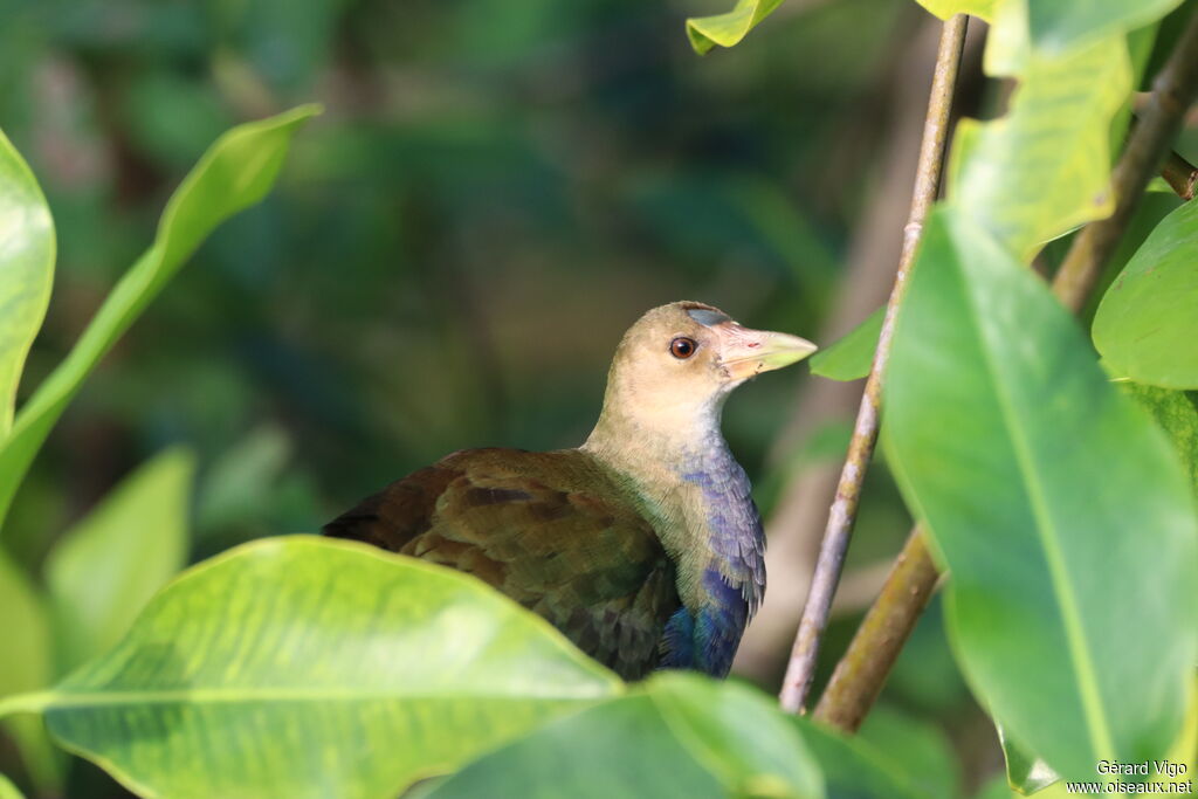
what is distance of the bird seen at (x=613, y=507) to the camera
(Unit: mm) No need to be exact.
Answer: ~876 mm
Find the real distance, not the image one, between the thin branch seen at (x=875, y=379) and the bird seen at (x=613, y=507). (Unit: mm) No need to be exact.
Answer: ~206 mm
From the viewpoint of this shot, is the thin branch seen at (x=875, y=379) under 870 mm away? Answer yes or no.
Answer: Yes
